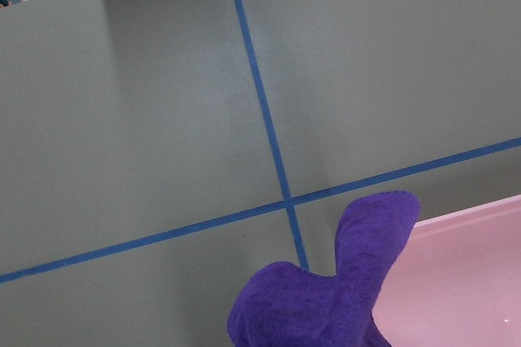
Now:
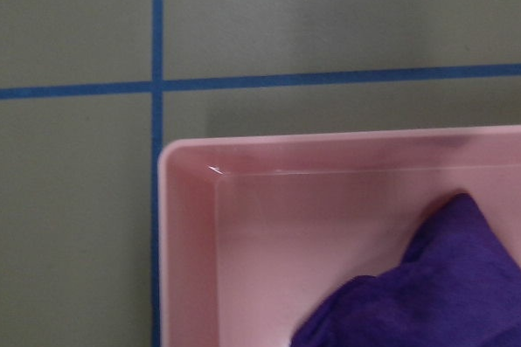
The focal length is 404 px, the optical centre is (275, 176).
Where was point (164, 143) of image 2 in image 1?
[305, 241]
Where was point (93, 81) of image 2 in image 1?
[242, 209]
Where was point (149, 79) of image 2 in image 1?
[282, 198]
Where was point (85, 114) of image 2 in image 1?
[242, 232]
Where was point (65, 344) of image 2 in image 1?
out of view
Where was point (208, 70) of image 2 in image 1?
[321, 184]
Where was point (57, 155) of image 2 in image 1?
[229, 266]
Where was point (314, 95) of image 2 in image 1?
[399, 185]
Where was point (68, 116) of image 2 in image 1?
[231, 237]
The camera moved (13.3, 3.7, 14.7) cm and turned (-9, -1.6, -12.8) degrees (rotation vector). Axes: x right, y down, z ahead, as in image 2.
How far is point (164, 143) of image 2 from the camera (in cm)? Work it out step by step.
Same point in image 1: (305, 241)
Lens distortion: small
With the camera's turn undone = (305, 241) rotated by (9, 1.6, 12.8) degrees = (308, 184)
Parallax in x = 308 − 164 = 144 px
Pixels from centre = 308 − 275 = 33 px
Depth = (focal length × move right − pixels from centre × move ahead) / parallax = (404 × 13.3 − 33 × 14.7) / 144 = (5373.2 − 485.1) / 144 = 4888.1 / 144 = 33.9 cm
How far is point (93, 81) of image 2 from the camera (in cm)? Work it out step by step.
Same point in image 1: (242, 209)
Lens distortion: small
With the camera's turn undone = (242, 209) rotated by (9, 1.6, 12.8) degrees = (254, 139)
Parallax in x = 254 − 93 = 161 px
Pixels from centre = 254 − 275 = -21 px
Depth = (focal length × move right − pixels from centre × move ahead) / parallax = (404 × 13.3 − (-21) × 14.7) / 161 = (5373.2 − (-308.7)) / 161 = 5681.9 / 161 = 35.3 cm
